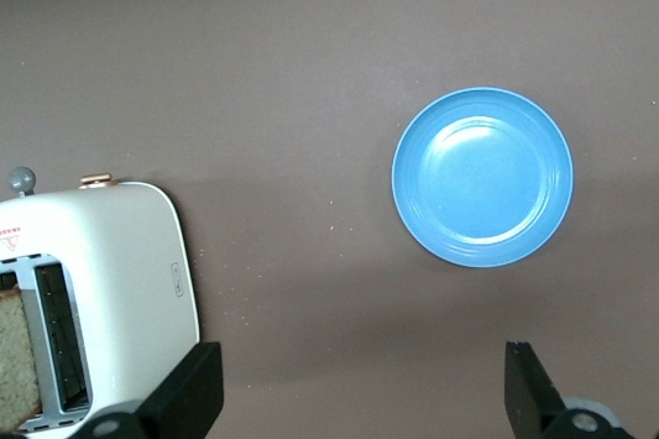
**Question:** Compared with panning left, does panning the camera right carry less or more chance of the toaster located at x=93, y=254 blocking the middle of the view?
**Answer:** less

**Question:** To keep a napkin apart from the toaster located at x=93, y=254, which side of the photo, right or left, should it be placed on?
**Answer:** right

